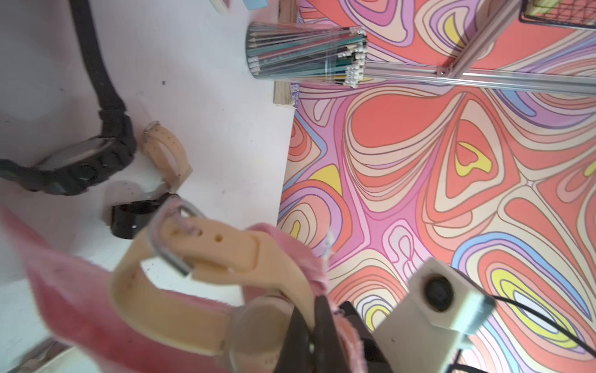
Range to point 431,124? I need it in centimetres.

Maybe 64.4 centimetres.

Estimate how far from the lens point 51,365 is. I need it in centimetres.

The camera is 17.9 centimetres from point 51,365.

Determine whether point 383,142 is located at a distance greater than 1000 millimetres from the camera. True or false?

false

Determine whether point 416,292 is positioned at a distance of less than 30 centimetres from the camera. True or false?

true

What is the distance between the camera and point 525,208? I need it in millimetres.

Close to 576 millimetres.

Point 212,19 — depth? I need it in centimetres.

The camera is 28.2 centimetres from point 212,19.

